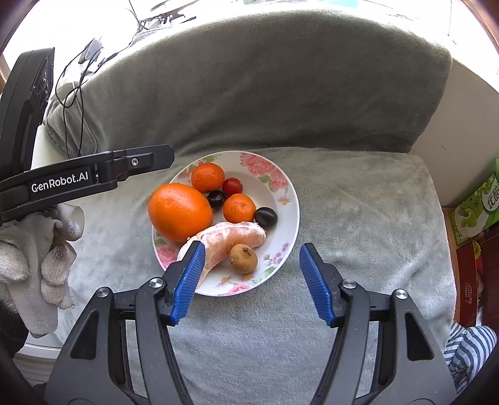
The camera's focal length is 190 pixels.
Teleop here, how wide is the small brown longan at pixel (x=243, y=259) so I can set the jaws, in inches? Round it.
Something like 1 in.
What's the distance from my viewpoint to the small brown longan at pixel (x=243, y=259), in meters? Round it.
About 0.17 m from the camera.
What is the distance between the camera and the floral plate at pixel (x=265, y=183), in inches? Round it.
9 in from the camera.
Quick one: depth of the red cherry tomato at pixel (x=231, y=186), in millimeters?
Its depth is about 233 mm.
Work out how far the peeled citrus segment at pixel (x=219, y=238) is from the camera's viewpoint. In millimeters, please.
172 mm, roughly.
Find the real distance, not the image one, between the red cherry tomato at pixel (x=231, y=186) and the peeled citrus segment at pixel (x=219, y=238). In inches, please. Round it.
Best guess: 3 in.
